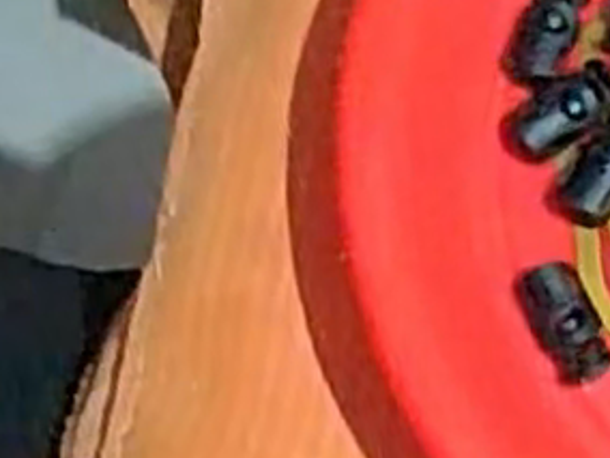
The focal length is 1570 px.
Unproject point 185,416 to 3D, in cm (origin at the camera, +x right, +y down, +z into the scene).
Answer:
(-2.8, 4.4, 37.1)

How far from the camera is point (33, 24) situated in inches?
38.52

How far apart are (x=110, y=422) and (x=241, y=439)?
37 mm

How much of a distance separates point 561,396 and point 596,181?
5.0 centimetres

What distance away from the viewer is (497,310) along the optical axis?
35.5 cm

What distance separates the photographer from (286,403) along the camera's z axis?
14.34 inches

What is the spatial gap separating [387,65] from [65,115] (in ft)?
2.027

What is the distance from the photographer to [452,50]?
0.367 metres

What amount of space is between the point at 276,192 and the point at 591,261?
0.252ft

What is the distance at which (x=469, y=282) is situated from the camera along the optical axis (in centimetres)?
35.6

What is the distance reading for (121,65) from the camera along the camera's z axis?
955mm

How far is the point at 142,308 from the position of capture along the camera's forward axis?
1.268 feet

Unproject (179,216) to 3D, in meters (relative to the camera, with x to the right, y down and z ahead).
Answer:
(-0.031, -0.003, 0.389)

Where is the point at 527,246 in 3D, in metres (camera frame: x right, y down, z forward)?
(0.051, 0.004, 0.362)

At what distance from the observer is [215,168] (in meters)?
0.388

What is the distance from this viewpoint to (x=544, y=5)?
375 millimetres
